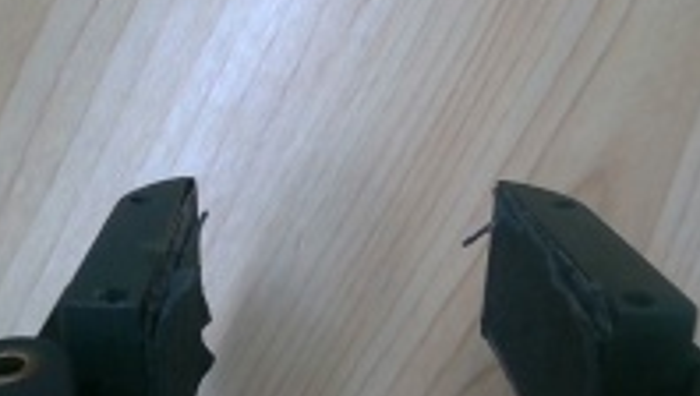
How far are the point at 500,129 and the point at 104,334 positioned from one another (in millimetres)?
95

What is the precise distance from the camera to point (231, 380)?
135mm

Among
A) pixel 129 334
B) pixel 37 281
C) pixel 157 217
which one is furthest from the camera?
pixel 37 281

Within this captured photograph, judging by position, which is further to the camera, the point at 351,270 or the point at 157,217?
the point at 351,270

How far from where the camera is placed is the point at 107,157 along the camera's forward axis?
0.143m

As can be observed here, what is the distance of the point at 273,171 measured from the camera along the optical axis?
0.475ft

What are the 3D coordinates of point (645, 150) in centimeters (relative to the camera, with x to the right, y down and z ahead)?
(5.6, -0.9, 15.1)

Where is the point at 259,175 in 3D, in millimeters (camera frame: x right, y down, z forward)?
(-17, -4, 144)

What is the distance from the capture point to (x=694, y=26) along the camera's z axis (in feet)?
0.517

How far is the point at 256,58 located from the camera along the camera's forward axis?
150 millimetres

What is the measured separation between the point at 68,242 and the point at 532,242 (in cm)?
8.6

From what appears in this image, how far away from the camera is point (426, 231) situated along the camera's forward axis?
0.473ft

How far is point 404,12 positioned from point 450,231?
0.145 ft

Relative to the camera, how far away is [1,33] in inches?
5.78

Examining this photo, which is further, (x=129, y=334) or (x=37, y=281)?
(x=37, y=281)

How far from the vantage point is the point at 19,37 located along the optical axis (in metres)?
0.147

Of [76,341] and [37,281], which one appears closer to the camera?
[76,341]

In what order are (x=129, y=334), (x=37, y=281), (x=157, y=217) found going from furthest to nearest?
(x=37, y=281), (x=157, y=217), (x=129, y=334)

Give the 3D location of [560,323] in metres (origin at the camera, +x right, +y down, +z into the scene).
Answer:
(0.024, 0.014, 0.088)

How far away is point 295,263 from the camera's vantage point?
14.1 centimetres

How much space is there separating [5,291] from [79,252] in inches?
0.60

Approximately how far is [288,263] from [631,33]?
3.18 inches

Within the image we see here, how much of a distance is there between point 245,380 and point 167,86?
0.058 metres
